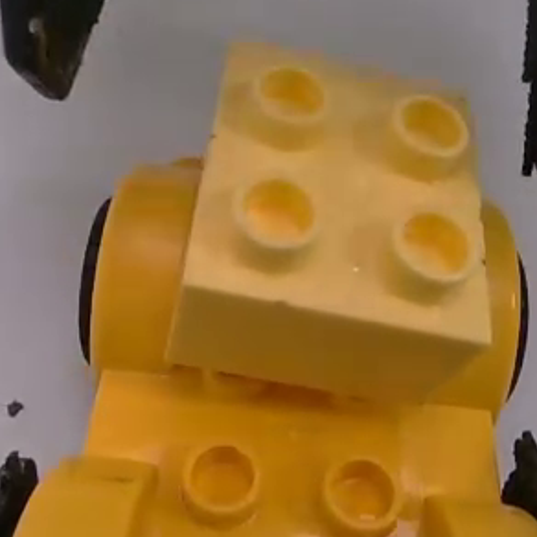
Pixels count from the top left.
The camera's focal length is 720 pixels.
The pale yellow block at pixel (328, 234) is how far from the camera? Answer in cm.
Its depth is about 7.8 centimetres.
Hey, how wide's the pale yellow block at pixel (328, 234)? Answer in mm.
Just about 32 millimetres.
